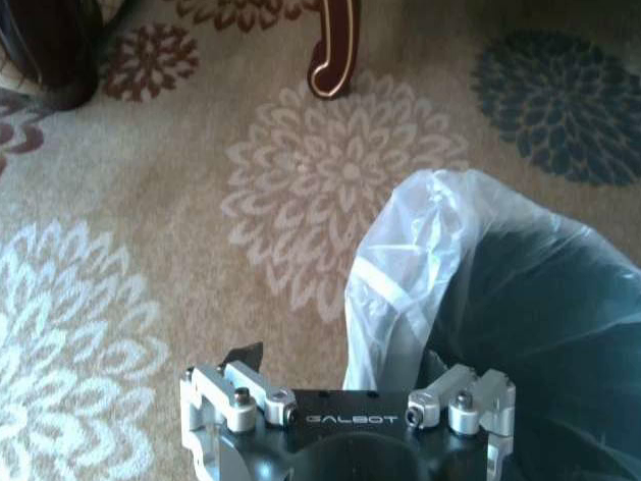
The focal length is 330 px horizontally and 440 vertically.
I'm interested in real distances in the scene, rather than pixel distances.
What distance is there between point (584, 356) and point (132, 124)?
763 millimetres

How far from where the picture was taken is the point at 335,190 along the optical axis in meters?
0.602

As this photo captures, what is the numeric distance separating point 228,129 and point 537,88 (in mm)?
665

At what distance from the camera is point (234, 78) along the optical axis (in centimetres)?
73.9

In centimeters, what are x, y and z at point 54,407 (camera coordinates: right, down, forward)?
(-35.8, 16.8, 44.6)

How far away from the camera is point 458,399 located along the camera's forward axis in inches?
4.76

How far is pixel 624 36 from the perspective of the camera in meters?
0.786

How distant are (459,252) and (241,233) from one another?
431mm

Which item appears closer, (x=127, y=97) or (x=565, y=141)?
(x=565, y=141)

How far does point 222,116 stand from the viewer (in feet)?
2.256

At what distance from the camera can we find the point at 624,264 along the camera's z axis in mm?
213

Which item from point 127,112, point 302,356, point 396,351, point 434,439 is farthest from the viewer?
point 127,112

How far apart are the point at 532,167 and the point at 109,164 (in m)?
0.803

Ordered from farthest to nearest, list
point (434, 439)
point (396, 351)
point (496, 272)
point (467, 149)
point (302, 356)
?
point (467, 149) > point (302, 356) > point (496, 272) > point (396, 351) > point (434, 439)

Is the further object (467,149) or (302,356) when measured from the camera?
(467,149)

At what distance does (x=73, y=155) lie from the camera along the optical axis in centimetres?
64.0

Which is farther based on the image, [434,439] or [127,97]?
[127,97]

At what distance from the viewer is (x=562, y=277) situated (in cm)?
22.2

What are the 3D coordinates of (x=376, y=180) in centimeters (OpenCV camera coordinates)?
(10.3, -8.3, 61.0)

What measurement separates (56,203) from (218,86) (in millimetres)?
349

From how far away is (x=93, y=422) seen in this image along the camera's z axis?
0.438 m

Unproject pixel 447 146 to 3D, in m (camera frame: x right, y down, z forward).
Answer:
(0.249, -0.139, 0.644)

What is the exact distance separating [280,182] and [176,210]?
18.6 cm
